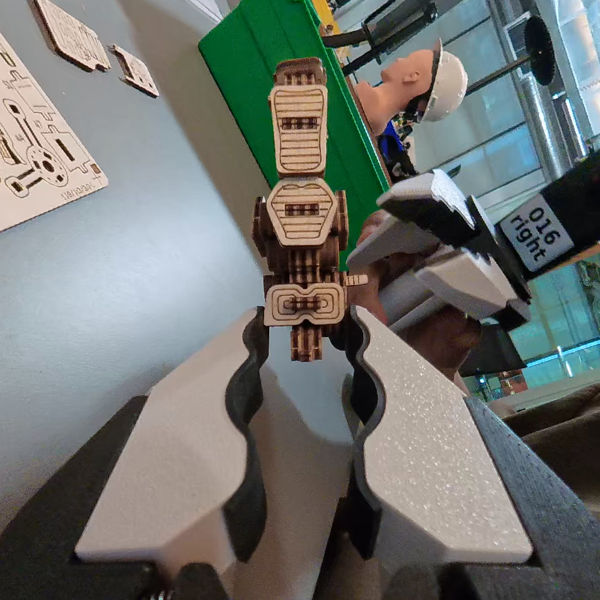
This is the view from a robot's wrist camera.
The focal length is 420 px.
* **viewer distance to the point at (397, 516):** 6.4cm
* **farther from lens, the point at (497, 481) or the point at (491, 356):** the point at (491, 356)
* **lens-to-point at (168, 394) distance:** 9.3cm
